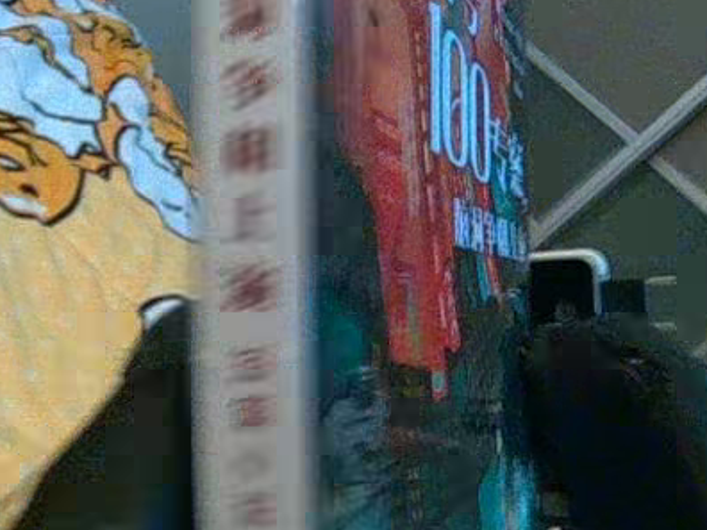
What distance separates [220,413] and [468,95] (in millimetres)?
61

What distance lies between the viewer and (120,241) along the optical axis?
54.9 centimetres

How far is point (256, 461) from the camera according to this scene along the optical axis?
0.198 ft

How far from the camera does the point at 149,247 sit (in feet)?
1.894

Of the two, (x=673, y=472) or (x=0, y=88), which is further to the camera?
(x=0, y=88)

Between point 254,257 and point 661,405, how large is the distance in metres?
0.042

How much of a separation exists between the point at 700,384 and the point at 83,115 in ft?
2.206

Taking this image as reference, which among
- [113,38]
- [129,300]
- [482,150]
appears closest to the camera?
[482,150]

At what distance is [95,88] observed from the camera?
730mm

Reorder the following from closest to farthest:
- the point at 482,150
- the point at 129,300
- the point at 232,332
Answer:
the point at 232,332
the point at 482,150
the point at 129,300

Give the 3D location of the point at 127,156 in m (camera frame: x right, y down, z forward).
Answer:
(-0.208, -0.099, 0.669)

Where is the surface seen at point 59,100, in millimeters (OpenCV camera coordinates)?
(-262, -146, 650)

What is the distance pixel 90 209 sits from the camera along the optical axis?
1.815ft

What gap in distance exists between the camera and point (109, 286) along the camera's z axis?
0.496 metres

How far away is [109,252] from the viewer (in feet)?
1.730

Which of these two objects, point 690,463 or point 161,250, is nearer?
point 690,463

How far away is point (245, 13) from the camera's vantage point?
6.2cm

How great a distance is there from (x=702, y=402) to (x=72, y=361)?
1.306 ft

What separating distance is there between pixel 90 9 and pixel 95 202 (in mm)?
465

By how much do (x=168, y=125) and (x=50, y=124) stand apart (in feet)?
0.745

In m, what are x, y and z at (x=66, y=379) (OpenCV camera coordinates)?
(-0.159, 0.064, 0.401)

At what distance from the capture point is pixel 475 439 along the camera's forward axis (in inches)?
3.58

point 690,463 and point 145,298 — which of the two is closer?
point 690,463
